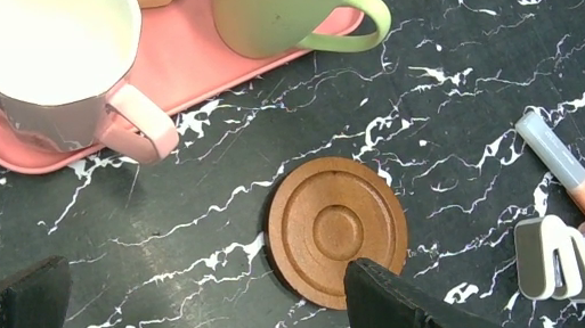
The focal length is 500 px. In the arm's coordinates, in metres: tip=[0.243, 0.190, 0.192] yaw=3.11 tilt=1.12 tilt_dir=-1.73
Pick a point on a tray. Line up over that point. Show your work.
Tray: at (187, 67)
Where the gripper would land: (144, 297)
Offset right in the image ~ 0.024 m
Offset up in the image ~ 0.161 m
Image right, in the arm's axes = (cos(yaw), sin(yaw)) = (cos(3.11), sin(3.11)) = (-1.000, 0.032)
Image up, in the arm's axes = (-sin(yaw), cos(yaw)) = (-0.032, -1.000)
Move = offset right * image right + offset up * image up = 0.024 * (-1.000, 0.032) + 0.161 * (-0.032, -1.000) = (-0.029, -0.160) m
Target = tip + move = (0.243, 0.190) + (-0.029, -0.160) = (0.214, 0.030) m
Distance to move = sqrt((-0.029)**2 + (-0.160)**2) = 0.163 m
Lined up before moving (within 0.02 m)? 0.163 >= 0.02, so no
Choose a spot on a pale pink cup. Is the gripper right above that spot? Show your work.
Pale pink cup: at (42, 15)
Where the gripper would land: (144, 297)
Offset right in the image ~ -0.061 m
Offset up in the image ~ 0.122 m
Image right, in the arm's axes = (cos(yaw), sin(yaw)) = (cos(3.11), sin(3.11)) = (-1.000, 0.032)
Image up, in the arm's axes = (-sin(yaw), cos(yaw)) = (-0.032, -1.000)
Move = offset right * image right + offset up * image up = -0.061 * (-1.000, 0.032) + 0.122 * (-0.032, -1.000) = (0.057, -0.124) m
Target = tip + move = (0.243, 0.190) + (0.057, -0.124) = (0.300, 0.066) m
Distance to move = sqrt(0.057**2 + (-0.124)**2) = 0.136 m
Lined up (within 0.02 m)? 0.136 >= 0.02, so no
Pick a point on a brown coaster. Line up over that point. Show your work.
Brown coaster: at (338, 223)
Where the gripper would land: (144, 297)
Offset right in the image ~ 0.136 m
Offset up in the image ~ 0.053 m
Image right, in the arm's axes = (cos(yaw), sin(yaw)) = (cos(3.11), sin(3.11)) = (-1.000, 0.032)
Image up, in the arm's axes = (-sin(yaw), cos(yaw)) = (-0.032, -1.000)
Move = offset right * image right + offset up * image up = 0.136 * (-1.000, 0.032) + 0.053 * (-0.032, -1.000) = (-0.138, -0.049) m
Target = tip + move = (0.243, 0.190) + (-0.138, -0.049) = (0.105, 0.141) m
Distance to move = sqrt((-0.138)**2 + (-0.049)**2) = 0.146 m
Lined up before moving (within 0.02 m)? 0.146 >= 0.02, so no
